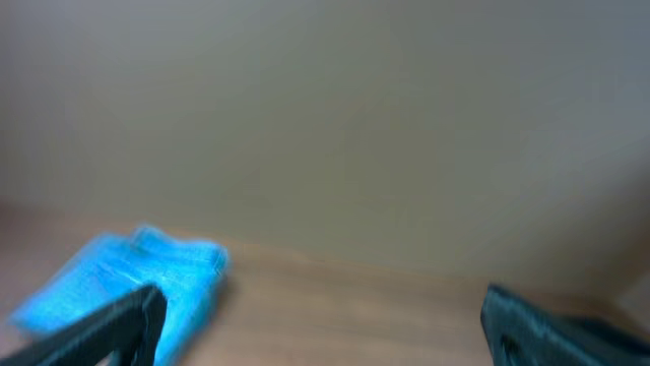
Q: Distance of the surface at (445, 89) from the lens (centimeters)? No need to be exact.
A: It's 64 centimeters away.
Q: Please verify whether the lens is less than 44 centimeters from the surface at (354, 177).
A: nope
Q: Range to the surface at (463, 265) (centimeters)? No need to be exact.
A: It's about 83 centimeters away.
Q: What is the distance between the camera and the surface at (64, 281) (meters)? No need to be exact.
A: I'd say 0.47 meters.
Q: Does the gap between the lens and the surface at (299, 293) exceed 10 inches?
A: yep
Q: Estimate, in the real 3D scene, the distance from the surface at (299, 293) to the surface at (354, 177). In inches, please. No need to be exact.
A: Around 10 inches.
